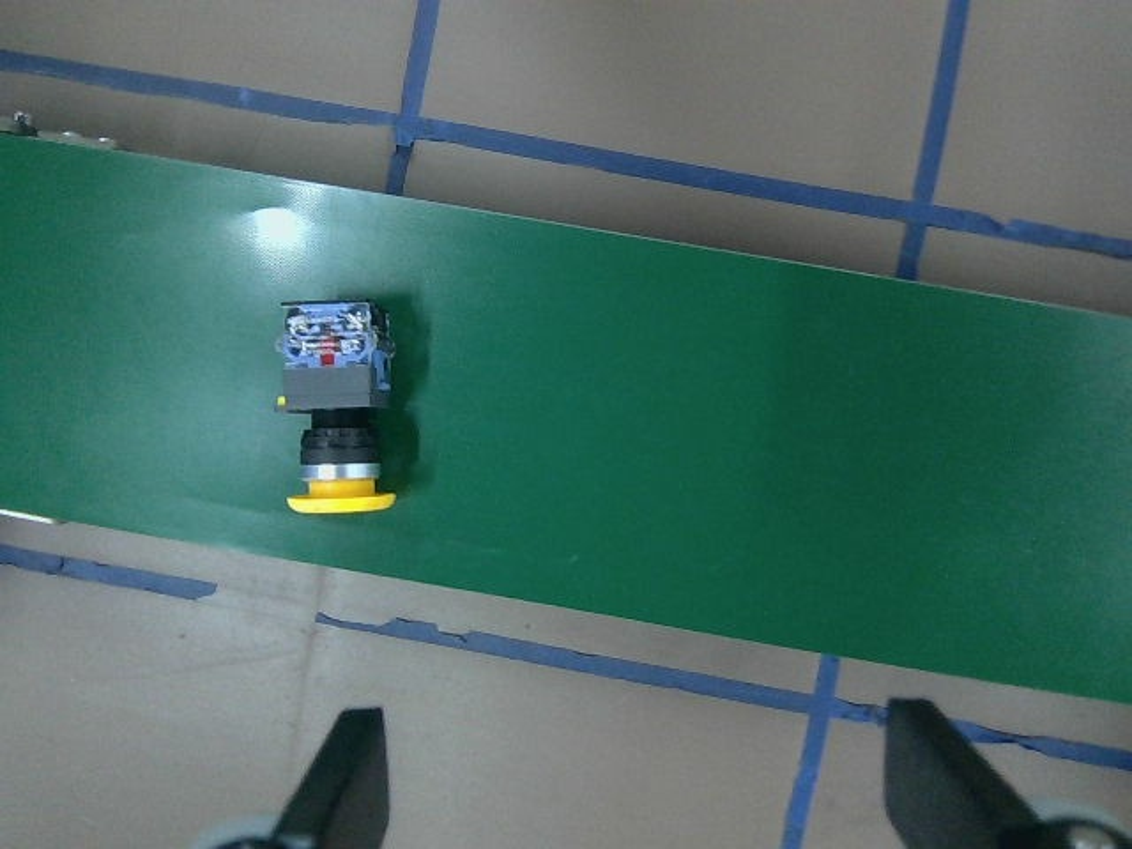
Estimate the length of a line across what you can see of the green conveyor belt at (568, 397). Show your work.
Actual span ~ 14.8 cm
Edges: (535, 599), (597, 231)
Span in the image = sqrt((597 - 535)**2 + (599 - 231)**2) = 373 px
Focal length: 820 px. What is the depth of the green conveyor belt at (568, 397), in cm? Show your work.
Depth = focal length * actual span / span in the image = 820 * 14.8 / 373 = 32.5 cm
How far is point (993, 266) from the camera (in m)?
0.379
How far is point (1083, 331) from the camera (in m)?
0.316
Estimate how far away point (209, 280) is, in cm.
32.8
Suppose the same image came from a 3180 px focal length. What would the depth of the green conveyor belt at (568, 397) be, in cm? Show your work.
Depth = focal length * actual span / span in the image = 3180 * 14.8 / 373 = 126.2 cm
